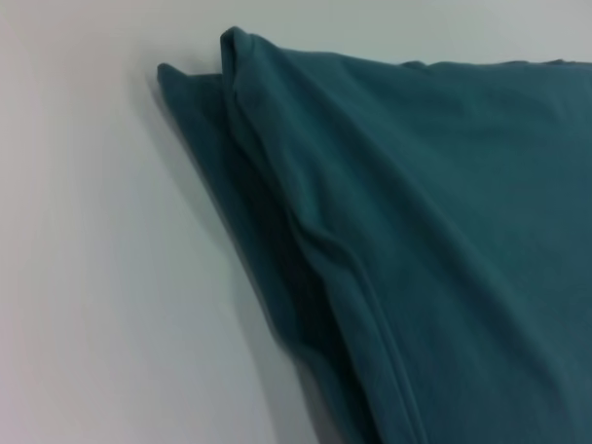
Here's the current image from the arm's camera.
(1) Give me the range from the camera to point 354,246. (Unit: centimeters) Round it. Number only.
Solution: 24
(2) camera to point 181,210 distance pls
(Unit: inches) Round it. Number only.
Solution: 9
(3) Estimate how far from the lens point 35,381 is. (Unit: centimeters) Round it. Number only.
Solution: 18
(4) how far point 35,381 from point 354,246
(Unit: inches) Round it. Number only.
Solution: 5
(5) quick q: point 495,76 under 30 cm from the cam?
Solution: no
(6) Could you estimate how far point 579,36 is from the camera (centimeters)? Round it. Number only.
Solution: 54
